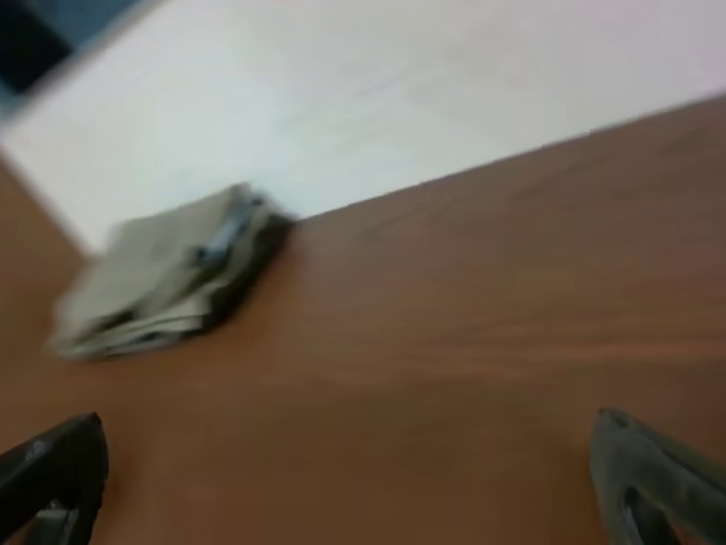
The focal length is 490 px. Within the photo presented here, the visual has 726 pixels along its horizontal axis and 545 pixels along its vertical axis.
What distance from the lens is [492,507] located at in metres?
0.26

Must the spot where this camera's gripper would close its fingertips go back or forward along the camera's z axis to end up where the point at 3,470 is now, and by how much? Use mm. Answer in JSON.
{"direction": "back", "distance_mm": 27}

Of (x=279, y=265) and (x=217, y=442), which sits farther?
(x=279, y=265)

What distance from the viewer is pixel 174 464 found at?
1.373 ft

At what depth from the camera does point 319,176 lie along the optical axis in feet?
2.33

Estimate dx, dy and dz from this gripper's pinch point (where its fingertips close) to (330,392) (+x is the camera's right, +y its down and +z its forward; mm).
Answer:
(-23, 63, 303)

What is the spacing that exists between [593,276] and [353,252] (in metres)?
0.29

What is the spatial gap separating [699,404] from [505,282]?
0.17 meters

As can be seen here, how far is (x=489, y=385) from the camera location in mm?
327

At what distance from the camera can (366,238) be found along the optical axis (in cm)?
59.6

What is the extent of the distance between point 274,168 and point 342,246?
0.658 feet

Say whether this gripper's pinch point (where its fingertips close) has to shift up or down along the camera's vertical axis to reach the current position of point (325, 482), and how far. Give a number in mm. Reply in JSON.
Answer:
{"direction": "down", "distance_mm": 105}

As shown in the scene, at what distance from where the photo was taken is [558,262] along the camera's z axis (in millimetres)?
394

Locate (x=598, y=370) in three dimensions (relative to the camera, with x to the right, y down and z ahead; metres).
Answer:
(0.140, 0.058, 0.297)

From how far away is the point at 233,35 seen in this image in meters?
0.62

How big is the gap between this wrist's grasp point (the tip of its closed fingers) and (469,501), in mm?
204

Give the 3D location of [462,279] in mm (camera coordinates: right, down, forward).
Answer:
(87, 6, 437)

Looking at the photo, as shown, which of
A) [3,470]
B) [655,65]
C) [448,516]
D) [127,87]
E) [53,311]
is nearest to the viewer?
[3,470]

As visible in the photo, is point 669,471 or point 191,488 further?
point 191,488

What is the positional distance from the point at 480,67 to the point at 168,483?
20.43 inches

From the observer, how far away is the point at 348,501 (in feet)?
1.00

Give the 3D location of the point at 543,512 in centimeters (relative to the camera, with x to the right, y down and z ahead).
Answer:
(8.9, 11.9, 24.6)

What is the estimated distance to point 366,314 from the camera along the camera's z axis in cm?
46.5

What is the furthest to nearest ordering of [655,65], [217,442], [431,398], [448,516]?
[655,65]
[217,442]
[431,398]
[448,516]

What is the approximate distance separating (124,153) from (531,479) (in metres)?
0.81

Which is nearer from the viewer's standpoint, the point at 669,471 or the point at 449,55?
the point at 669,471

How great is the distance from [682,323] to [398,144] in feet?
1.38
